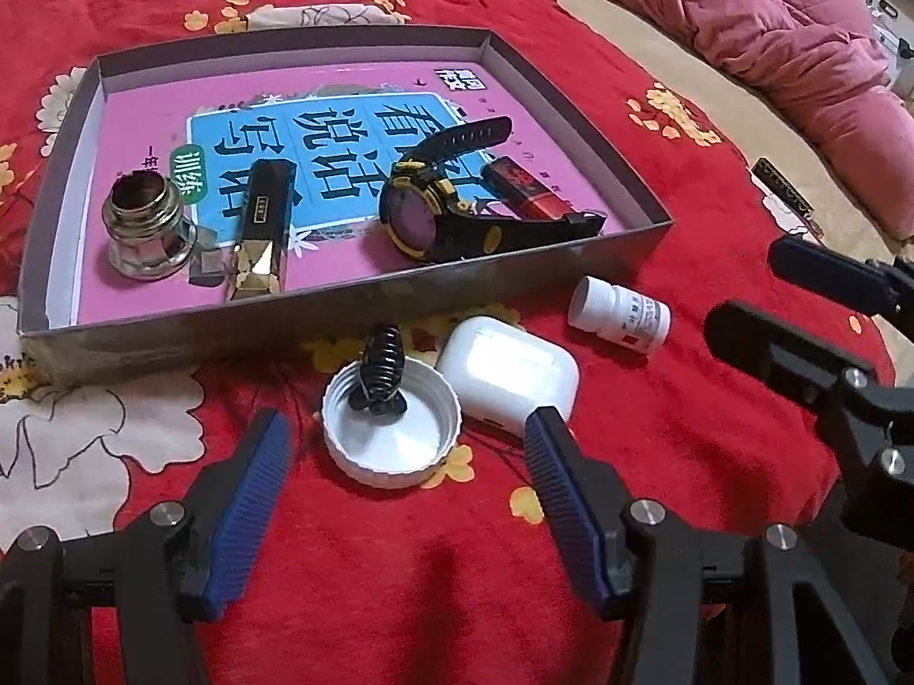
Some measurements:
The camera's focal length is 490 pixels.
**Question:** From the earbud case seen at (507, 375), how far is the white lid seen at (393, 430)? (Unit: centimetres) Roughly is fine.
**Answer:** Best guess: 5 centimetres.

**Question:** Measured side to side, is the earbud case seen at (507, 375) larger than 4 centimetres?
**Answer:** yep

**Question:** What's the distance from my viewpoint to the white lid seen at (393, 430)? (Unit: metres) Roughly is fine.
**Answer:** Close to 0.18 metres.

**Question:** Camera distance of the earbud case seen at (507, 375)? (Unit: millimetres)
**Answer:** That's 187 millimetres.

